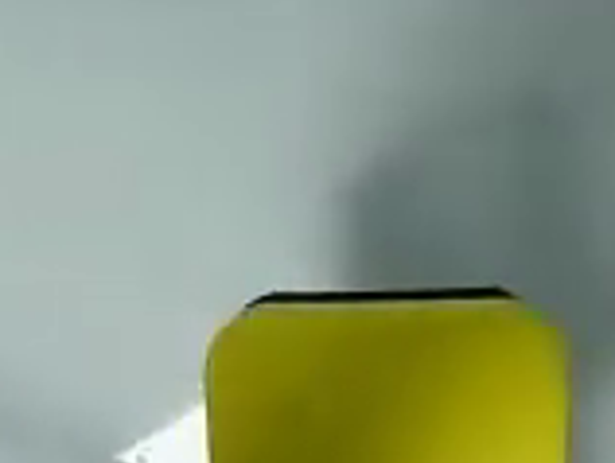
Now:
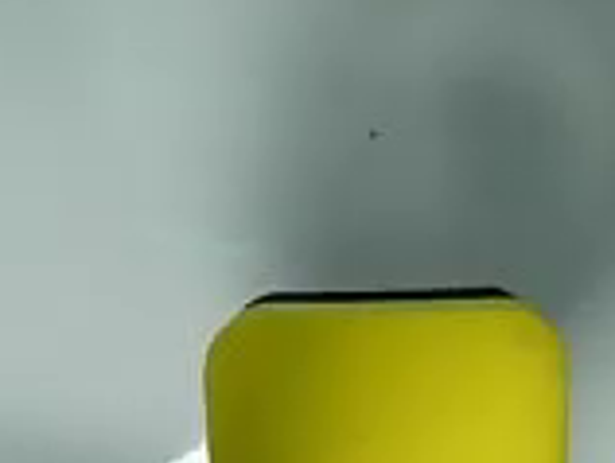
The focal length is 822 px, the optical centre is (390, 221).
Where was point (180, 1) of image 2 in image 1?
out of view
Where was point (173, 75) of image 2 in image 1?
out of view
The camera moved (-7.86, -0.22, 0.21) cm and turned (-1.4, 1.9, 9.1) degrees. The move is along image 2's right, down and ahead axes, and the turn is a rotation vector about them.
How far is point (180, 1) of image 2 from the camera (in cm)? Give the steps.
In image 1: out of view, so can't triangulate
Depth ≈ 16.8 cm
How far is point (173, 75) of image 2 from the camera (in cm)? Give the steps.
In image 1: out of view, so can't triangulate
Depth ≈ 16.9 cm
